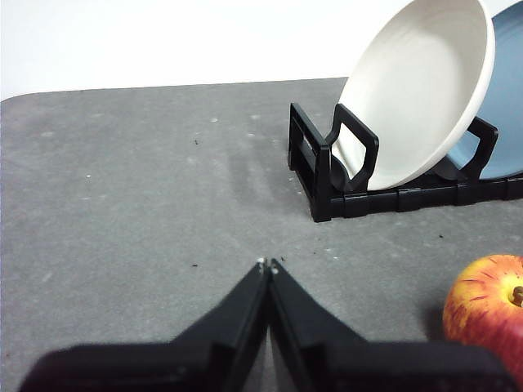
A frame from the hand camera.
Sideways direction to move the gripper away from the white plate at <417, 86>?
Left

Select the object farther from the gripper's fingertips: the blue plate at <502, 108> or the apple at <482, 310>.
The blue plate

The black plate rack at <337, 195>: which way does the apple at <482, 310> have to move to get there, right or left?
Left

